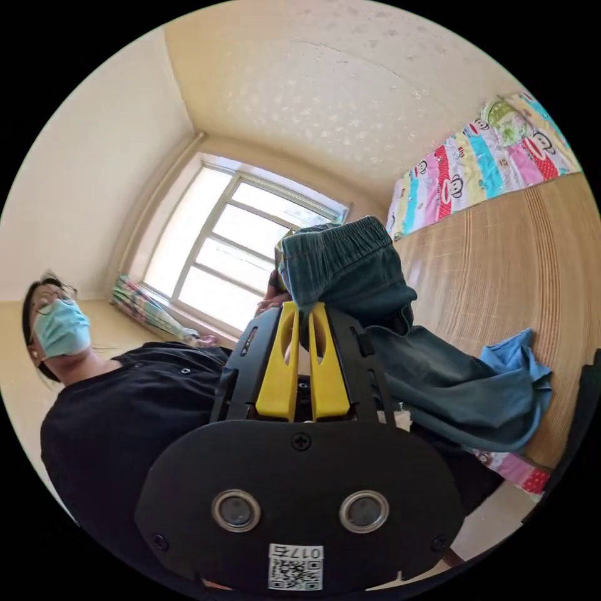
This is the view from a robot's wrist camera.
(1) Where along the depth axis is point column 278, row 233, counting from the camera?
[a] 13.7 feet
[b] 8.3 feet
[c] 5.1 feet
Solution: b
